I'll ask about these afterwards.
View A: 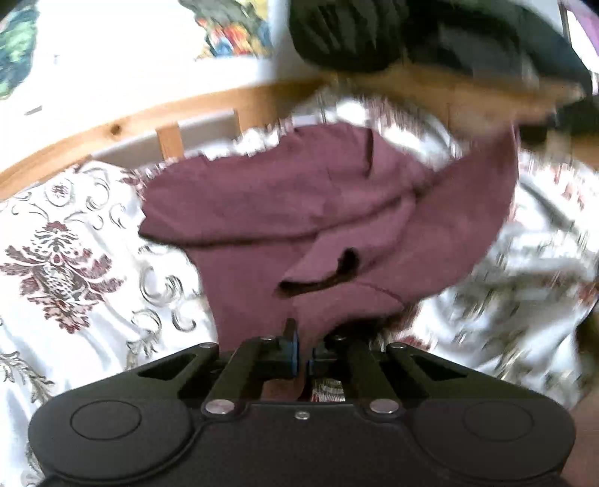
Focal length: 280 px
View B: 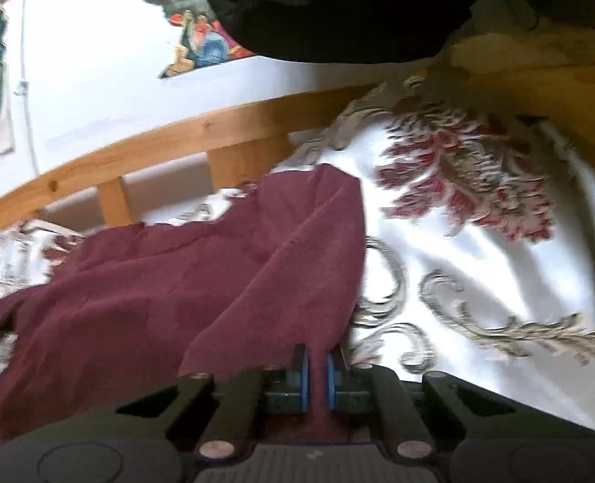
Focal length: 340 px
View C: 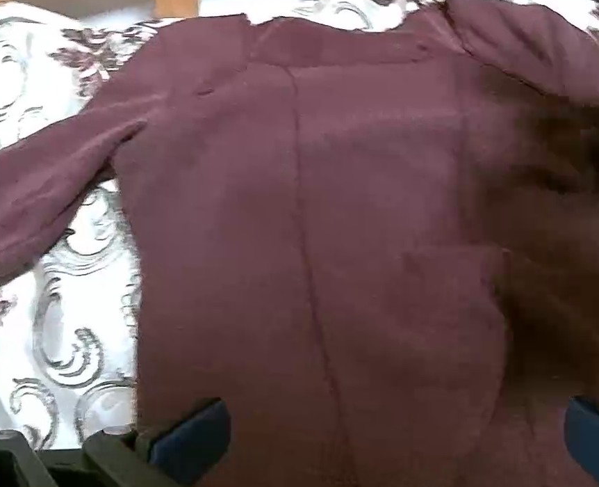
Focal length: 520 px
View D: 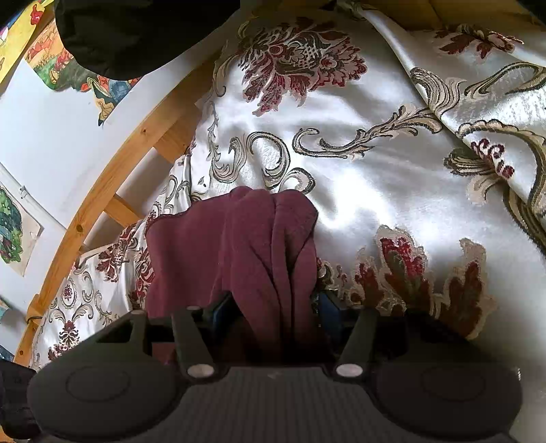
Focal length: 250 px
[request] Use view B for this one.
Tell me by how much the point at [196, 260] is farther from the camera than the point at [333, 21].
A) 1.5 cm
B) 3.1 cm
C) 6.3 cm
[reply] C
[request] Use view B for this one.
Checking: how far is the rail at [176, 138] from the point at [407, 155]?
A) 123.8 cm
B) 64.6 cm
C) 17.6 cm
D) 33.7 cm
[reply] D
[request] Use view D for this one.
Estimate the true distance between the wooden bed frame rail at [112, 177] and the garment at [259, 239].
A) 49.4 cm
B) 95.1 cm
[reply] A
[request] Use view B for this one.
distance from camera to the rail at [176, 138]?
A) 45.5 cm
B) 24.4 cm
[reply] A
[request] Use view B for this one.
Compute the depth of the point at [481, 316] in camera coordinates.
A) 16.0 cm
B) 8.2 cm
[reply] A
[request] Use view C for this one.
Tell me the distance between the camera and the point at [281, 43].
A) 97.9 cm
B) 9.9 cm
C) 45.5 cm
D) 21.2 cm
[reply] C
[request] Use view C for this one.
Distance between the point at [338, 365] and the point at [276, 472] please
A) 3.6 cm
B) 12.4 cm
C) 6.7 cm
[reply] C
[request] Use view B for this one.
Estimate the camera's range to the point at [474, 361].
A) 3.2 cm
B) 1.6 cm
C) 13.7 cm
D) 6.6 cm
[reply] C
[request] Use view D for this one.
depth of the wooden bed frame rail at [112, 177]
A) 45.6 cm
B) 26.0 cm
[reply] A
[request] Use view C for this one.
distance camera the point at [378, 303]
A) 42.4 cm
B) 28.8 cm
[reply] B
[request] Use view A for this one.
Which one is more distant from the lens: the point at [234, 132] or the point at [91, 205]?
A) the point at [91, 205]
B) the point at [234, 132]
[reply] B
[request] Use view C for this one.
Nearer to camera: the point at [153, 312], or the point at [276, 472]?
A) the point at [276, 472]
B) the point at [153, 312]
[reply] A
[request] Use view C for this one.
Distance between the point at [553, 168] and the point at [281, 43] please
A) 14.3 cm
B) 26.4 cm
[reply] B
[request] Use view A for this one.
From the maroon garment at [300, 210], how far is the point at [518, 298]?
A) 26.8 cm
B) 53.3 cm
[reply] A
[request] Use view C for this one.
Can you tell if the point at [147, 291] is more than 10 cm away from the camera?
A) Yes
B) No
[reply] A
